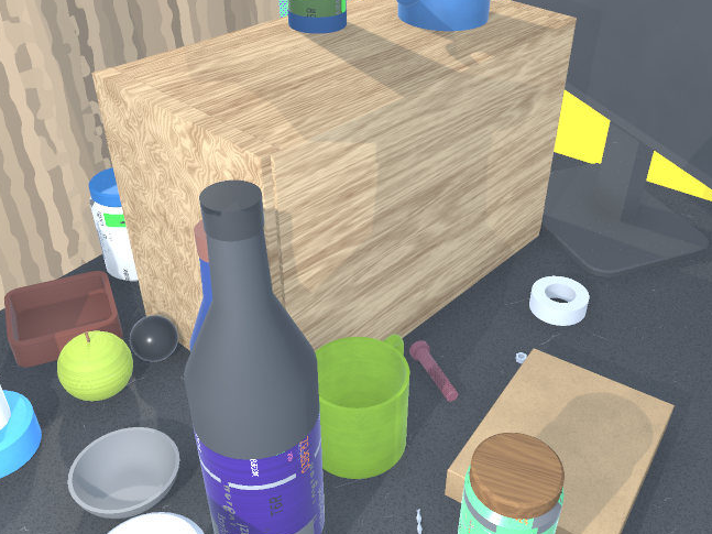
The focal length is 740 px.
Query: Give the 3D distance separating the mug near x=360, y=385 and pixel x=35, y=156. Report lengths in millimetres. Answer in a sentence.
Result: The straight-line distance between the mug near x=360, y=385 and pixel x=35, y=156 is 601 millimetres.
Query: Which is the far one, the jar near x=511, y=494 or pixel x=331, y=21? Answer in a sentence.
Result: Between pixel x=331, y=21 and the jar near x=511, y=494, the one that lies farther from the camera is pixel x=331, y=21.
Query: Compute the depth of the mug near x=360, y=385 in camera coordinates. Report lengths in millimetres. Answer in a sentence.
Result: The mug near x=360, y=385 is at a depth of 645 millimetres.
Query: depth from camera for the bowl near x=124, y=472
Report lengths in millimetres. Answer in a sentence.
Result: The camera is separated from the bowl near x=124, y=472 by 599 millimetres.
